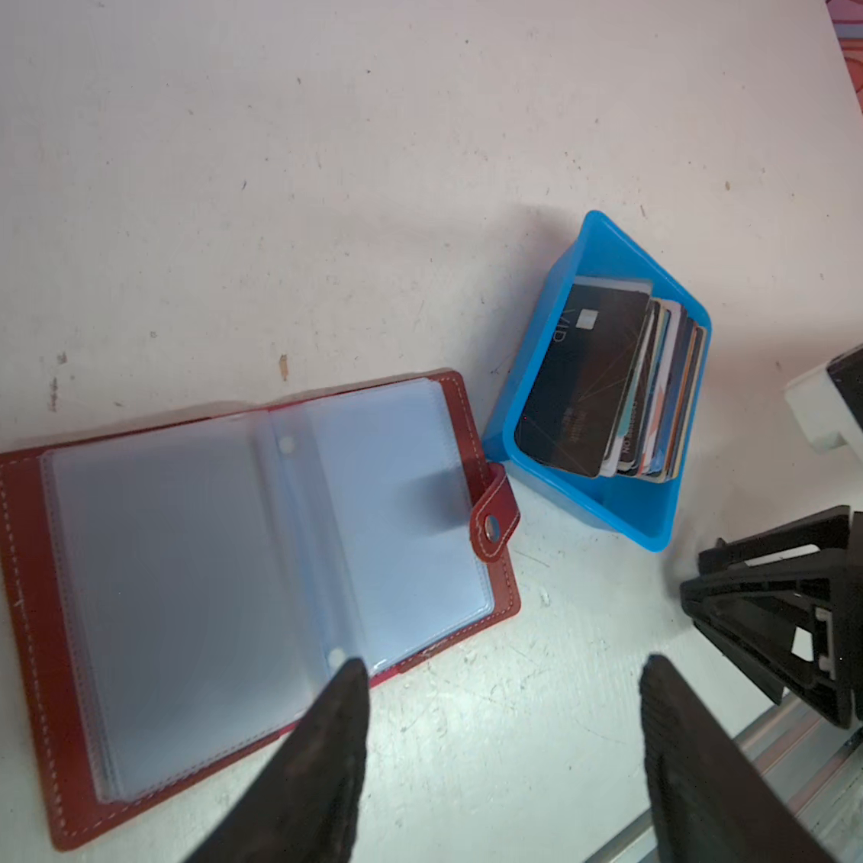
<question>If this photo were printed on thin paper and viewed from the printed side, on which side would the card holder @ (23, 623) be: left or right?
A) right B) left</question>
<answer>B)</answer>
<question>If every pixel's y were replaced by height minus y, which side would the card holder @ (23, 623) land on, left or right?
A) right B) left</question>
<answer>B)</answer>
